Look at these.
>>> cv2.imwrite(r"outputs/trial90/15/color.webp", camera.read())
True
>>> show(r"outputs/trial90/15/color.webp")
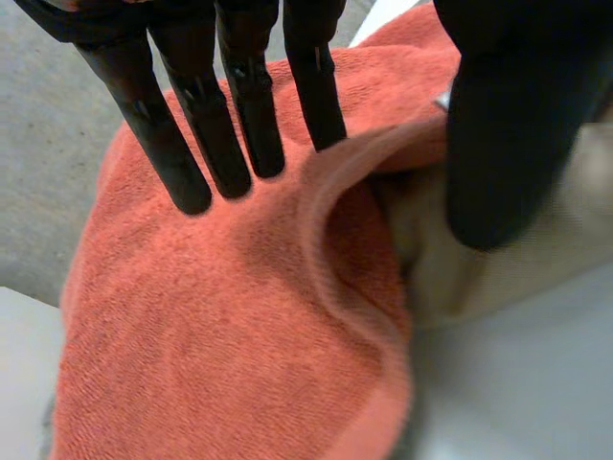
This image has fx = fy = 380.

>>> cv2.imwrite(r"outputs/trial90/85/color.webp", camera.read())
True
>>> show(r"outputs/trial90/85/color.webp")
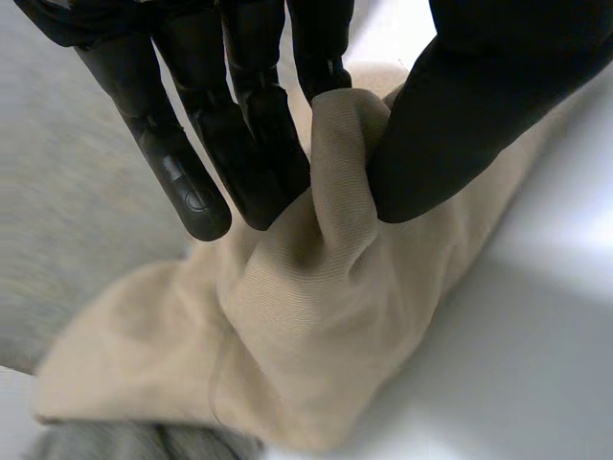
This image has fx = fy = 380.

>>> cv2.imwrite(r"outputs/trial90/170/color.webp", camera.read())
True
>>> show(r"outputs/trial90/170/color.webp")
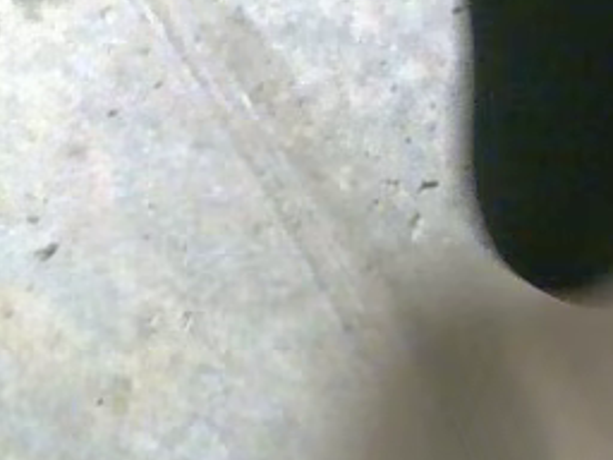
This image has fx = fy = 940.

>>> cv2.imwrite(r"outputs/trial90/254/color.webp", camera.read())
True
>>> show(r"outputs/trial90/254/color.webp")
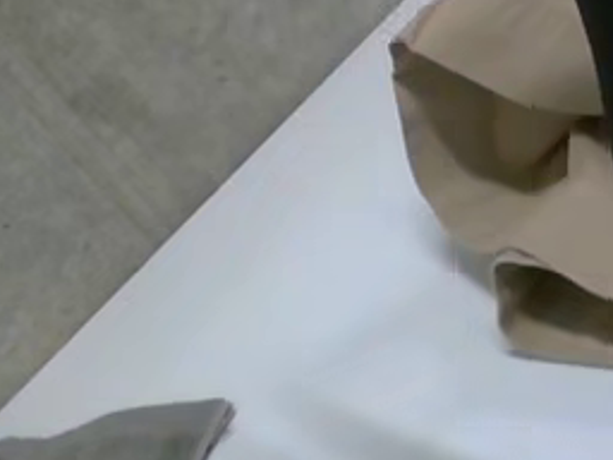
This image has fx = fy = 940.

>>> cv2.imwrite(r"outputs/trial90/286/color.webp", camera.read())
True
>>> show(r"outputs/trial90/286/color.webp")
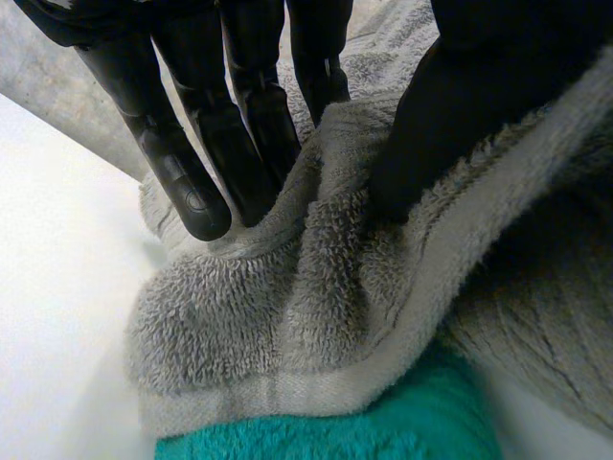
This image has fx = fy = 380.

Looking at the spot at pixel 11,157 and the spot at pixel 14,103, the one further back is the spot at pixel 14,103.
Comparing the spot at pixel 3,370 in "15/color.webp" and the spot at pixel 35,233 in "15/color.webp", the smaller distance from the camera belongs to the spot at pixel 3,370 in "15/color.webp".
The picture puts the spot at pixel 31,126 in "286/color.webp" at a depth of 0.392m.
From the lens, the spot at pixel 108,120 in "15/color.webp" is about 0.449m away.
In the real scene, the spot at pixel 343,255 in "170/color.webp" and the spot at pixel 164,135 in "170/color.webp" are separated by 0.122m, point to point.
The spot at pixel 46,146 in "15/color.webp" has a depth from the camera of 0.431m.
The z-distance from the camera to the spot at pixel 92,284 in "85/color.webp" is 0.508m.
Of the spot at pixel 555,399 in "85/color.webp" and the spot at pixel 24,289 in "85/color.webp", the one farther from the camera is the spot at pixel 24,289 in "85/color.webp".
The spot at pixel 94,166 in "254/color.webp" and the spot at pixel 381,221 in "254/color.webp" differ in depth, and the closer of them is the spot at pixel 381,221 in "254/color.webp".
